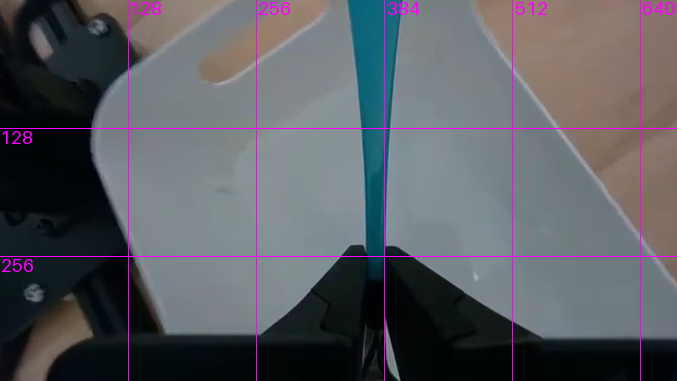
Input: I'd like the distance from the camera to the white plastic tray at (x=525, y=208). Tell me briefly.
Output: 16.8 cm, roughly.
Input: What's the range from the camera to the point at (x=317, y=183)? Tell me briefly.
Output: Looks like 19.1 cm.
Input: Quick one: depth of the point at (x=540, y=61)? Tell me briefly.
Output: Roughly 17.6 cm.
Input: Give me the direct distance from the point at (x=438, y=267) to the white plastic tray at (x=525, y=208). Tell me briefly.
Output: Somewhere around 4.8 cm.
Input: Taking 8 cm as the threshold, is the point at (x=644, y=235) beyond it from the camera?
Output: Yes
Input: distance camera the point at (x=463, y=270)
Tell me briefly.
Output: Roughly 17.0 cm from the viewpoint.
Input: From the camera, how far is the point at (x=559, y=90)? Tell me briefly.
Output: Roughly 17.3 cm from the viewpoint.
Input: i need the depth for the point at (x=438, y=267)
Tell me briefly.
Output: 17.3 cm or so.
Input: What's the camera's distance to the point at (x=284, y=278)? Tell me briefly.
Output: Depth: 18.7 cm.
